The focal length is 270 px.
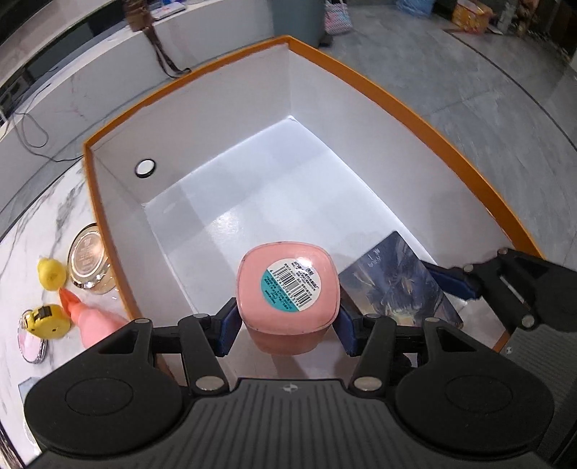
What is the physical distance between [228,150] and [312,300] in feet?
0.718

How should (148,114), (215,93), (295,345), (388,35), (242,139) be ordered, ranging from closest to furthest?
(295,345), (148,114), (215,93), (242,139), (388,35)

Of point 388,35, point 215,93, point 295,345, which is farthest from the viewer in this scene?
point 388,35

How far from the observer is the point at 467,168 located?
0.443ft

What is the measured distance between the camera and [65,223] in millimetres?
262

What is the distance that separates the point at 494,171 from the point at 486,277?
0.915 metres

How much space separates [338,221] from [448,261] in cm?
10.6

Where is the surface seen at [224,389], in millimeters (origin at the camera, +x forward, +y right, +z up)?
(57, -16, -37)

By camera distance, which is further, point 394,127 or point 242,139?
point 242,139

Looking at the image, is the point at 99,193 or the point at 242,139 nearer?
the point at 99,193

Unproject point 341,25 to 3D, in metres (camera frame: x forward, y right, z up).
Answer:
(1.018, 0.253, 1.073)

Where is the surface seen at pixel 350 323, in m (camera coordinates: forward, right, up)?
(0.106, 0.025, -0.035)

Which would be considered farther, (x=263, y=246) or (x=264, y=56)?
(x=264, y=56)

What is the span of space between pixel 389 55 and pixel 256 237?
4.114ft

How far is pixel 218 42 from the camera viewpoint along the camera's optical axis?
95.3cm

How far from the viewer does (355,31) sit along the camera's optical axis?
109.4 cm

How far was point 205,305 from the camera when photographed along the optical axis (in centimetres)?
21.8

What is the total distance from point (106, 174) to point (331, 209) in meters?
0.207

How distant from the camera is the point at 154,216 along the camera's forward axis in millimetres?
251

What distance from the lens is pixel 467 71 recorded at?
982 millimetres

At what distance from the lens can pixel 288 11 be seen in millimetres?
815

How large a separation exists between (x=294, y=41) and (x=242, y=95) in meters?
0.074

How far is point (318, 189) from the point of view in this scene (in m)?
0.255
